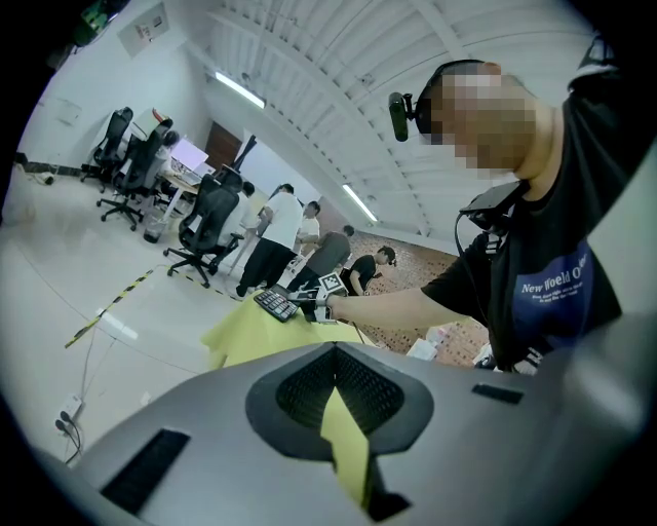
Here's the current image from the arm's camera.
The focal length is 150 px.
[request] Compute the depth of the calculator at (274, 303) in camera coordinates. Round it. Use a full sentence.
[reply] The calculator at (274, 303) appears at a camera distance of 42 centimetres.
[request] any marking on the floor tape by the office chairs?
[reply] Yes, it has alternating yellow and black stripes.
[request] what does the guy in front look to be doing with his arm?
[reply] He's reaching out with a device on his hand toward a dark object with buttons on the yellow-topped table.
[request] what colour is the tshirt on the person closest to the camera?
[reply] It's black, with a blue printed patch on the front.
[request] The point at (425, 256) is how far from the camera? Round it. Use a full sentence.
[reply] The camera sees the point at (425, 256) at a depth of 282 centimetres.
